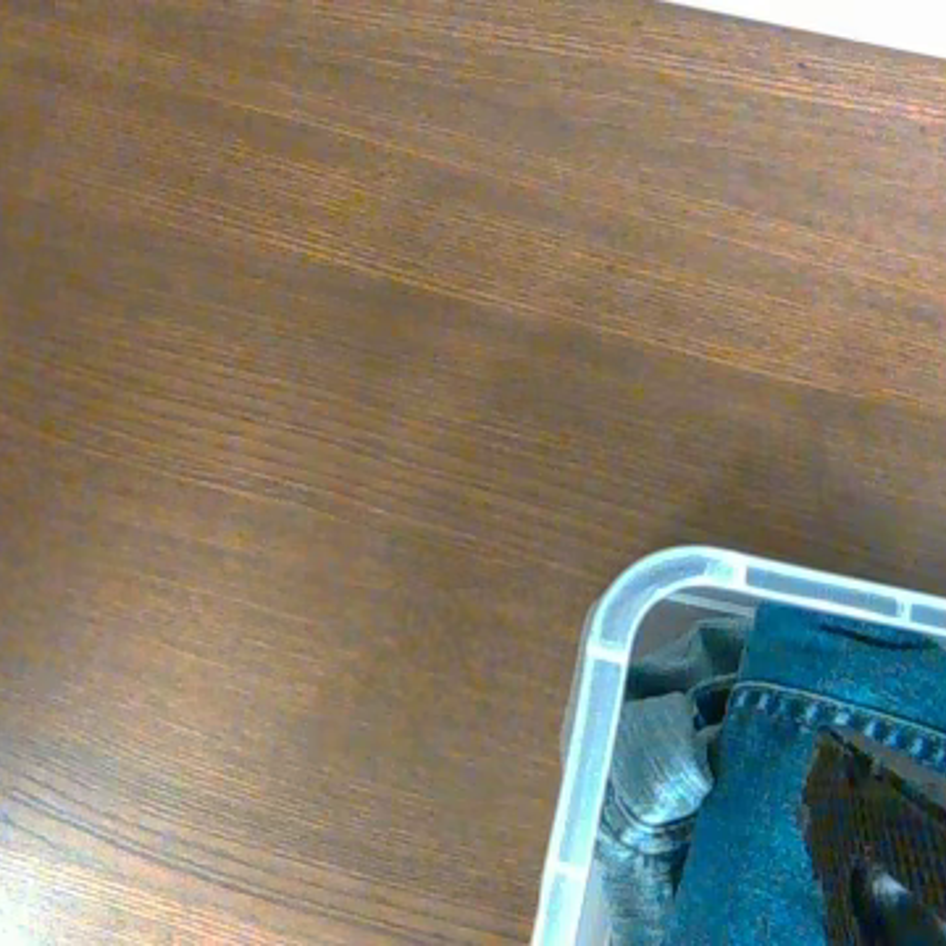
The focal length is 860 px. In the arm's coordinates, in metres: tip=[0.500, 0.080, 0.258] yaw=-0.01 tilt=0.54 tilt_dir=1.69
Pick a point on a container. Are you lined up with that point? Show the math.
Container: pixel (692, 582)
Spot straight below the gripper: (438, 607)
Error right in the picture ≈ 0.069 m
Error up in the picture ≈ 0.017 m
Picture right, in the arm's axes = (cos(yaw), sin(yaw)) = (cos(-0.01), sin(-0.01)) = (1.000, -0.010)
Picture up, in the arm's axes = (-sin(yaw), cos(yaw)) = (0.010, 1.000)
Move = error right × picture right + error up × picture up = 0.069 × (1.000, -0.010) + 0.017 × (0.010, 1.000) = (0.069, 0.016) m
Goal = tip + move = (0.500, 0.080) + (0.069, 0.016) = (0.569, 0.096) m
Length of the move = √(0.069² + 0.016²) = 0.071 m
Lined up (within 0.02 m)? 0.071 ≥ 0.02, so no
